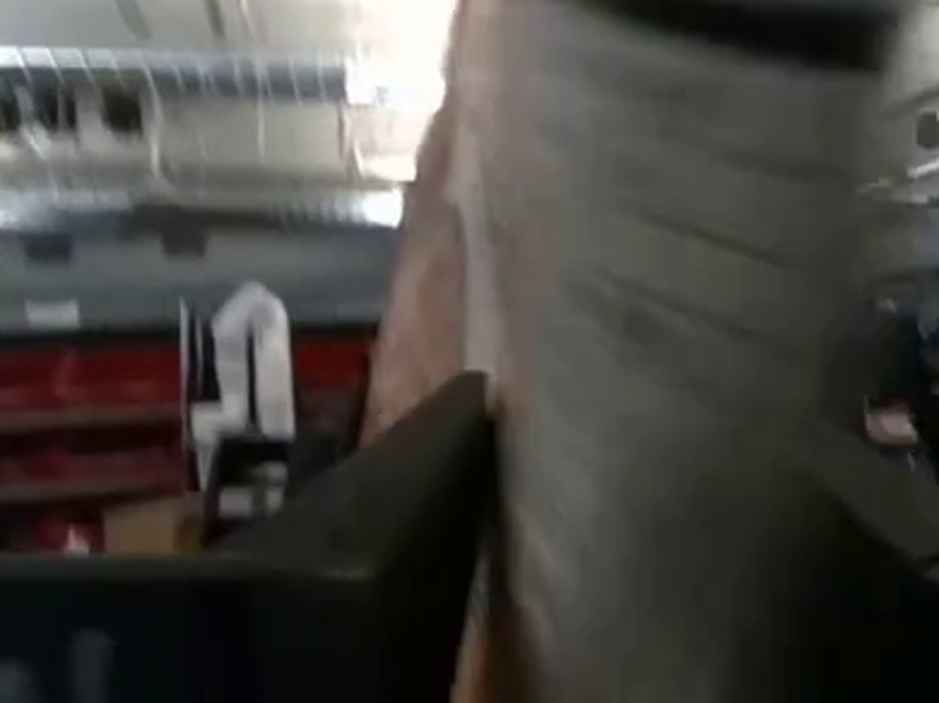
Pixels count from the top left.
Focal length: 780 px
> I need to know whether the box seen at (704,318) is less than 0.02 m from the hand's fingertips. (Y/N)
N.
